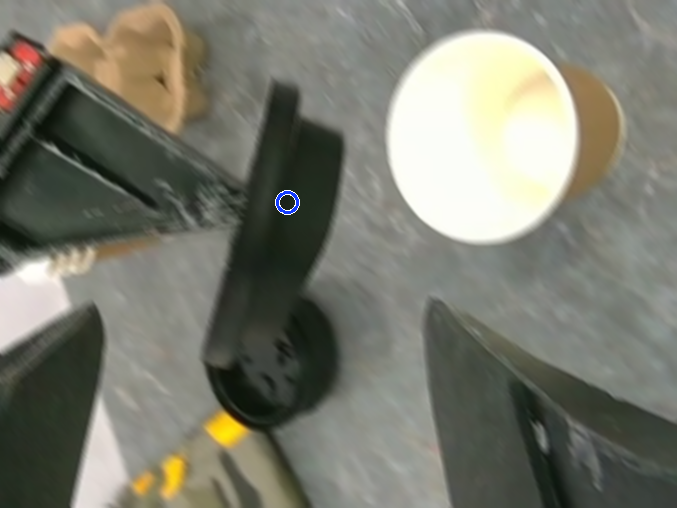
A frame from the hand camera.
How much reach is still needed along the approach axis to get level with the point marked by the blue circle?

0.037m

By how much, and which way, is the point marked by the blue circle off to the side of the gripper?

Right by 0.006m

